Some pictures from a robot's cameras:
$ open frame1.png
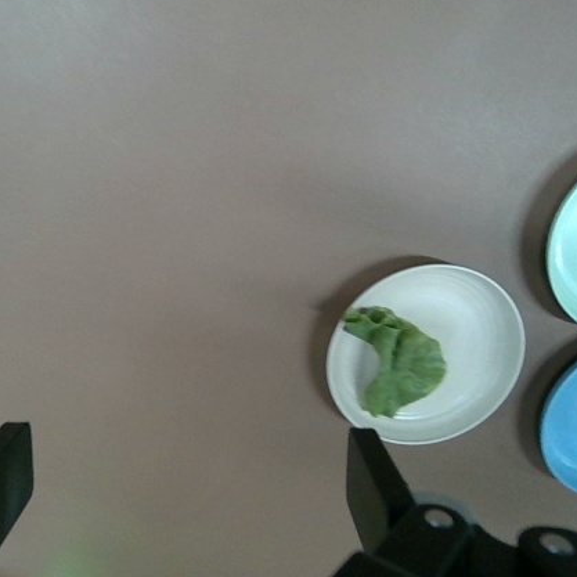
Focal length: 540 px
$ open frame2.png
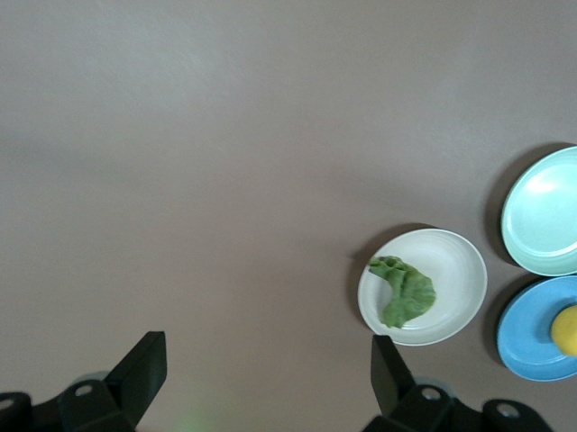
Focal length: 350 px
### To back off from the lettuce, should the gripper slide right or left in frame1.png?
Left.

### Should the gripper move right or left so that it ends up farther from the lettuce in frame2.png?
Left.

